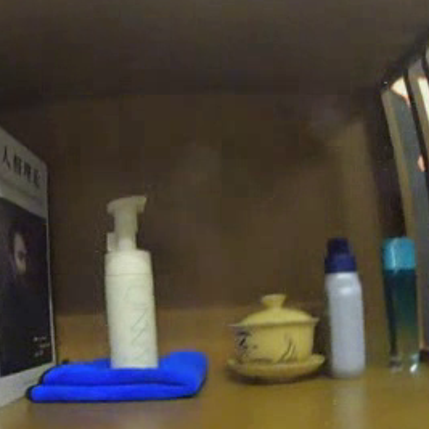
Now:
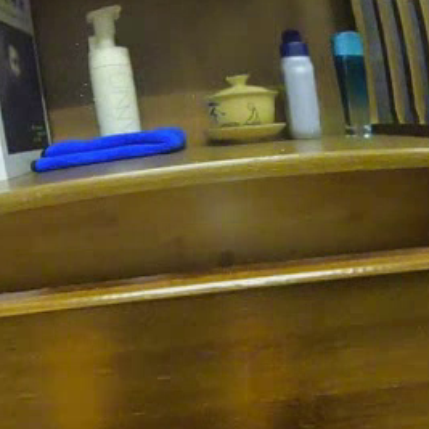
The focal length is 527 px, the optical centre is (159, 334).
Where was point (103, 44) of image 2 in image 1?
[123, 244]
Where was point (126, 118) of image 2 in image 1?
[141, 343]
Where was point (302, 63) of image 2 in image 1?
[349, 282]
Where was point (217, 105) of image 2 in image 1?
[248, 335]
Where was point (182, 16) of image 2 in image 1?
[214, 206]
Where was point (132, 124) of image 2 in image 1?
[148, 352]
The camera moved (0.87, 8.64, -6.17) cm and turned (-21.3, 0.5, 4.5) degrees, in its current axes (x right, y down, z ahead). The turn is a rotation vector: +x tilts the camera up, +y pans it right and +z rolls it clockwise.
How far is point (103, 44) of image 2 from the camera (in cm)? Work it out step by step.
Same point in image 1: (123, 244)
Lens distortion: too large to triangulate
Depth ≈ 45.8 cm
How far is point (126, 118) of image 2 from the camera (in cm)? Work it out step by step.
Same point in image 1: (141, 343)
Lens distortion: too large to triangulate
Depth ≈ 48.5 cm
